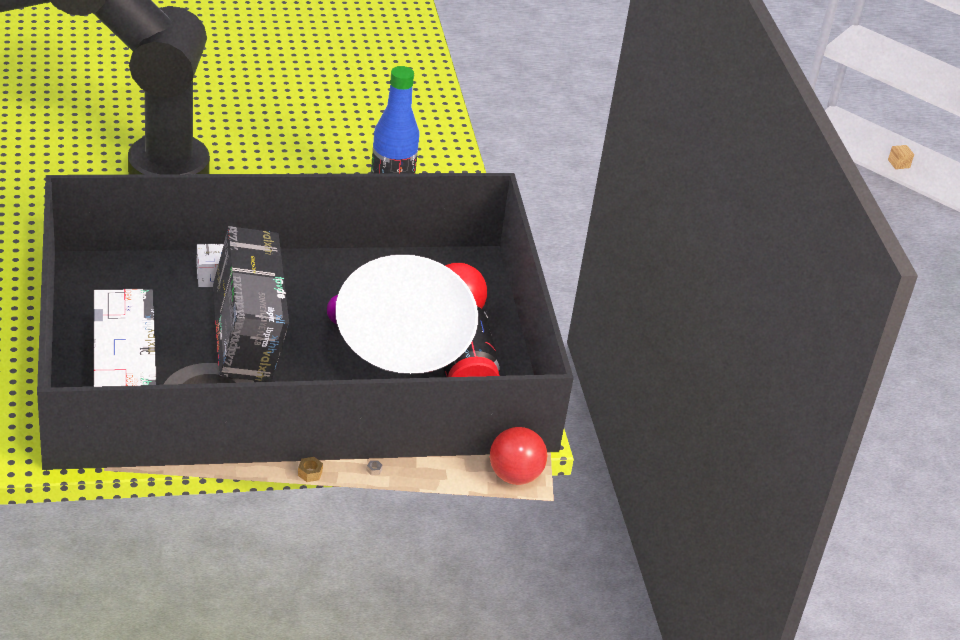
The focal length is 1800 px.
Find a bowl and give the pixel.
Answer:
(406, 314)

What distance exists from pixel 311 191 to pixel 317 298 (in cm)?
14.0

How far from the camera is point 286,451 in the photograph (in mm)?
2077

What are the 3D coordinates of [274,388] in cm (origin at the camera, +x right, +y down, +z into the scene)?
(-22.9, 7.6, 201.0)

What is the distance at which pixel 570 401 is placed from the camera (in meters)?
3.378

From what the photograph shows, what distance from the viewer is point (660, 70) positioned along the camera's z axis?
2869 mm

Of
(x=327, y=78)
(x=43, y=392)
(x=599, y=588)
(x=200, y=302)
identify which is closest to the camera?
(x=43, y=392)

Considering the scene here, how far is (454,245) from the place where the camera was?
242.5 cm

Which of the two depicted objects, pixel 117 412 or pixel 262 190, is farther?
pixel 262 190

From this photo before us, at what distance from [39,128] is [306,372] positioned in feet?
2.039

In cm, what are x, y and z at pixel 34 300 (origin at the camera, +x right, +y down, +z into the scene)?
(-55.7, -2.4, 225.5)

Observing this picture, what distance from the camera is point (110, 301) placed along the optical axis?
215.9 cm

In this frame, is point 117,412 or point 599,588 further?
point 599,588

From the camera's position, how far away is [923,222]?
394.6cm

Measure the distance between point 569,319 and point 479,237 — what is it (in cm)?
115.7

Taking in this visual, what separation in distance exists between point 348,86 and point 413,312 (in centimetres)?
60.7

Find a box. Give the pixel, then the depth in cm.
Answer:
(250, 304), 210.1 cm

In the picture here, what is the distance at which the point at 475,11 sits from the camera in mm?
4424

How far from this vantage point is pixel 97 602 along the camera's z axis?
2.890 metres
